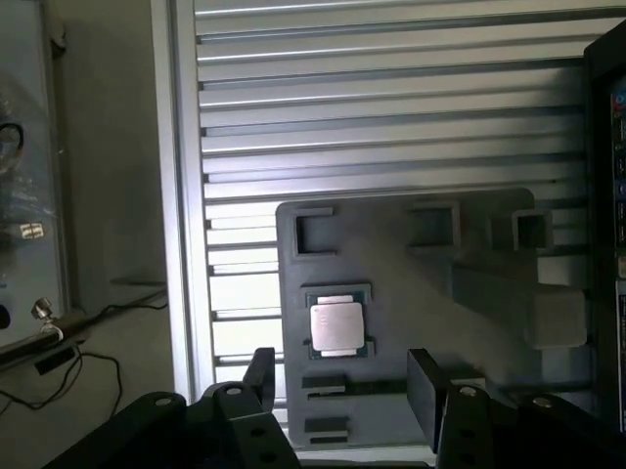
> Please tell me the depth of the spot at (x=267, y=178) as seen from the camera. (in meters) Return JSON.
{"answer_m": 0.327}
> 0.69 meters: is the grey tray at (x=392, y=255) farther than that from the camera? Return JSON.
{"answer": false}
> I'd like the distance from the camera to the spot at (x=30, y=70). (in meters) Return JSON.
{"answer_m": 1.037}
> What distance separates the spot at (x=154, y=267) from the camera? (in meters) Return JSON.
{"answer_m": 1.142}
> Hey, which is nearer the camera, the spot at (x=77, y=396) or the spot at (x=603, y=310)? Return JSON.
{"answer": "spot at (x=603, y=310)"}
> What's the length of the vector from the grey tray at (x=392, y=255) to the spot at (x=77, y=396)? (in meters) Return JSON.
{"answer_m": 1.259}
